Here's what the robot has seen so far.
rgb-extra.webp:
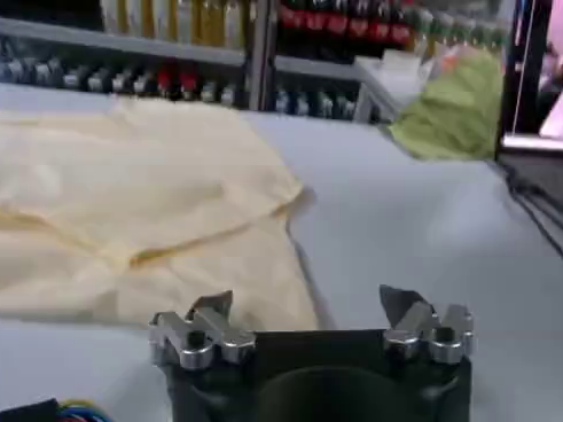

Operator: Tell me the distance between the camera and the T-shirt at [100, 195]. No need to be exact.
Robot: 34 centimetres
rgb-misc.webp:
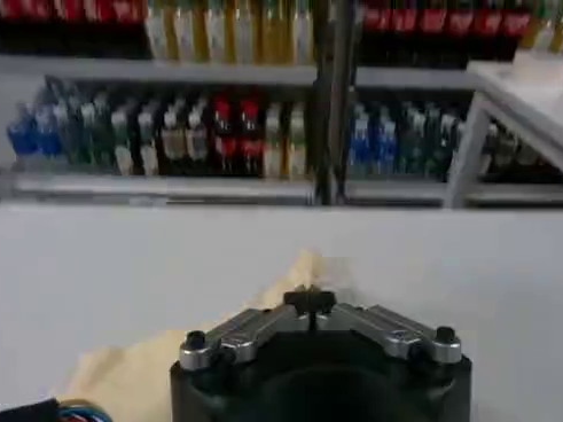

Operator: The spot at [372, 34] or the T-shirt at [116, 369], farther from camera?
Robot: the spot at [372, 34]
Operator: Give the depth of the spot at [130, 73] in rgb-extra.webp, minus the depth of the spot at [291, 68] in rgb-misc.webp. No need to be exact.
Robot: 38 centimetres
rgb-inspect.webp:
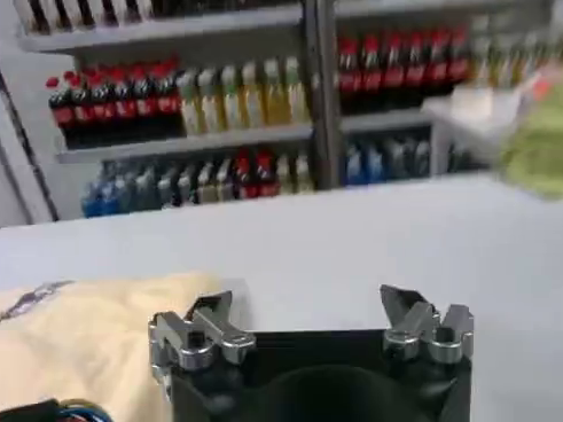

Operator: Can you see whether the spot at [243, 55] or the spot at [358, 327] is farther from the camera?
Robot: the spot at [243, 55]
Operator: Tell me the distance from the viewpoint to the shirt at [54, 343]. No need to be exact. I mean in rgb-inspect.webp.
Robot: 35 centimetres
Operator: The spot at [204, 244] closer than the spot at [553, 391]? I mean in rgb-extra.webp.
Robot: no
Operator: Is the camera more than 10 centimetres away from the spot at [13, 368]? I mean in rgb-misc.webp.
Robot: yes
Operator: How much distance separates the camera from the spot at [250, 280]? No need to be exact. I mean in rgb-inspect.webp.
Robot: 40 centimetres
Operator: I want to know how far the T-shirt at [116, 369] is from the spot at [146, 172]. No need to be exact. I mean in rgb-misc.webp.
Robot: 102 centimetres
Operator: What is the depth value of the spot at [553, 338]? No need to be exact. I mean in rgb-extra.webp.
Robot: 26 centimetres
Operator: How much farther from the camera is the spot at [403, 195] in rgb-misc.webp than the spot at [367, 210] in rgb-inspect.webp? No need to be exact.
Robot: 60 centimetres
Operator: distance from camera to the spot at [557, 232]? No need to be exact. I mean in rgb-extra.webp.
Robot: 39 centimetres
